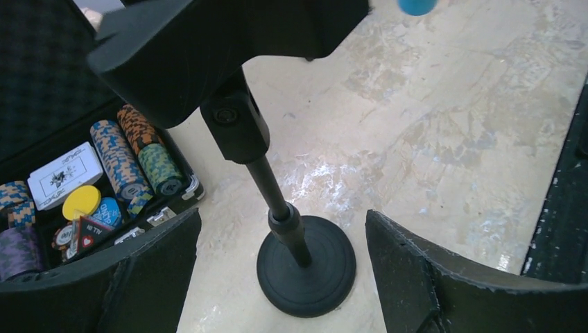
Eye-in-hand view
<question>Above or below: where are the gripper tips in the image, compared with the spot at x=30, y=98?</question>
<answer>Below.</answer>
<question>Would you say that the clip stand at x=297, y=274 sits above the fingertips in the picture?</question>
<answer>Nope.</answer>
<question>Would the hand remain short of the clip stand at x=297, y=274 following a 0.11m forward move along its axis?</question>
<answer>Nope.</answer>
